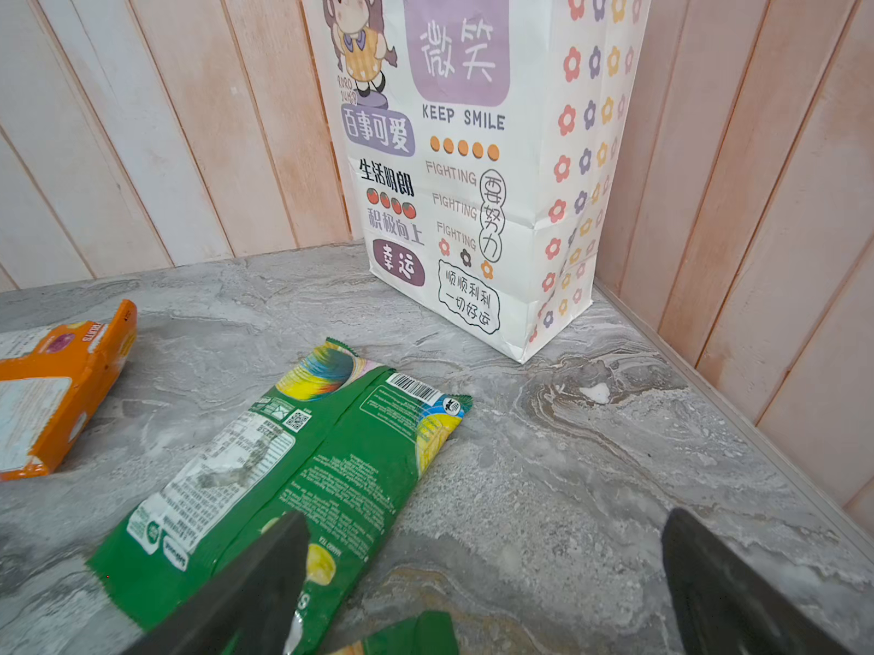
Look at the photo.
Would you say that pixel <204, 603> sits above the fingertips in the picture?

no

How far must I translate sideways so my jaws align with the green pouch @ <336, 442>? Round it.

left 3 inches

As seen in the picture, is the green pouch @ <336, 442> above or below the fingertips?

above

